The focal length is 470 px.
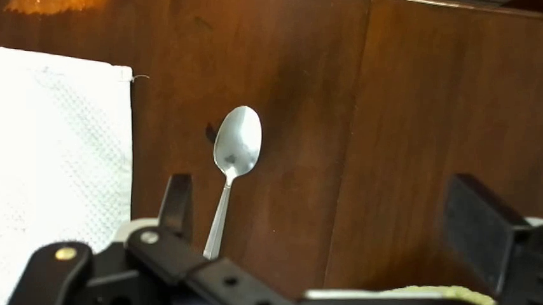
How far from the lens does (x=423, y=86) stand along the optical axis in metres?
0.35

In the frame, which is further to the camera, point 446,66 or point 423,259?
point 423,259

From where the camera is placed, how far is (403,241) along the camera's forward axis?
37.4cm

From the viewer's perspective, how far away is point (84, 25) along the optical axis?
331mm

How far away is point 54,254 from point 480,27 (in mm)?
336

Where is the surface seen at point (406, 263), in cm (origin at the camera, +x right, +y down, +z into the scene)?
(10.5, 8.7, 37.8)

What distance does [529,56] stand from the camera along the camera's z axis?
0.35 meters

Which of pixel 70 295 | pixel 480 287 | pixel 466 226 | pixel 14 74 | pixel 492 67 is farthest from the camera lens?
pixel 480 287

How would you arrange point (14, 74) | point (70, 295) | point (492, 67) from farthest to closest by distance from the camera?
point (492, 67) > point (14, 74) > point (70, 295)

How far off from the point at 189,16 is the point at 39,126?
14.0 centimetres

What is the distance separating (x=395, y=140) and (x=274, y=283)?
145 mm

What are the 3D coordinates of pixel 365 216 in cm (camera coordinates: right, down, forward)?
(7.2, 4.9, 36.9)

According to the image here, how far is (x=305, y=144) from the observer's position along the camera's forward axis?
356mm

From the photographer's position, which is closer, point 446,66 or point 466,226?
point 466,226

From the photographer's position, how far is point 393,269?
0.38 meters

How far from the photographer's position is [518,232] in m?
0.13

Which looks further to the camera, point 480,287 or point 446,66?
point 480,287

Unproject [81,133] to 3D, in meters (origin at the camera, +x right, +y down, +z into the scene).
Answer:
(-0.144, -0.014, 0.342)

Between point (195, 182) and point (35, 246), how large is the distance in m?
0.14

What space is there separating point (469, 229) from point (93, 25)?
0.29 metres

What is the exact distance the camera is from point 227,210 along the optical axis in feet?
1.19

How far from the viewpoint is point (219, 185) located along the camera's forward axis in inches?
14.15

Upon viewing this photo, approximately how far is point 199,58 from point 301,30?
7.8 centimetres
